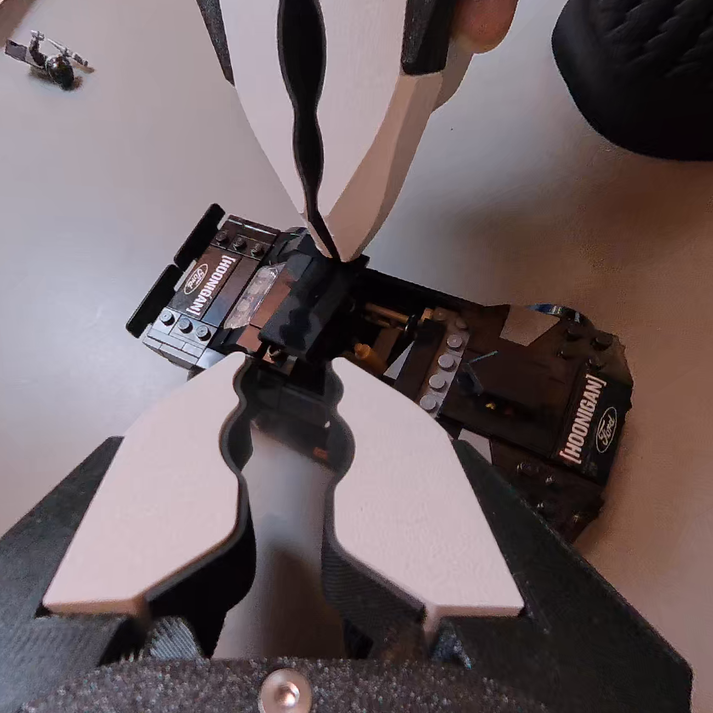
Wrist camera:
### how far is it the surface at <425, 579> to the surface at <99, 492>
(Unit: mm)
Approx. 57 mm.

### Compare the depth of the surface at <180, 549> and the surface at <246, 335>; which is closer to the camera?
The surface at <180, 549>.

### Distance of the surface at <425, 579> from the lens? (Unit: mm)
Approx. 66 mm.

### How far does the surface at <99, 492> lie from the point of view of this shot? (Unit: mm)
Approx. 71 mm.

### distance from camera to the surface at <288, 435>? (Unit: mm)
Approx. 157 mm.

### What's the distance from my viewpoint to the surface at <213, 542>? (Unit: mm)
Approx. 66 mm.

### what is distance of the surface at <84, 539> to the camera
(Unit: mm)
Approx. 62 mm.

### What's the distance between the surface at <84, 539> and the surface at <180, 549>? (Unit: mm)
Approx. 16 mm.

